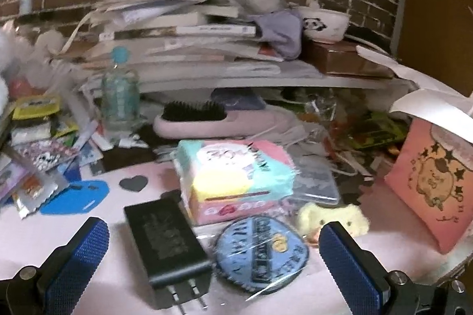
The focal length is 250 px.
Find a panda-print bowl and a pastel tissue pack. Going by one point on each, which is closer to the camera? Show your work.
Panda-print bowl: pixel (326, 26), depth ≈ 37.0 cm
Pastel tissue pack: pixel (228, 179), depth ≈ 18.5 cm
Depths: 18.5 < 37.0
Closer: pastel tissue pack
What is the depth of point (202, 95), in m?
0.320
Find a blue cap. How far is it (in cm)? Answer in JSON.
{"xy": [119, 54], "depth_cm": 28.0}
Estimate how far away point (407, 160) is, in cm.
25.3
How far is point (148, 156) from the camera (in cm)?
28.3
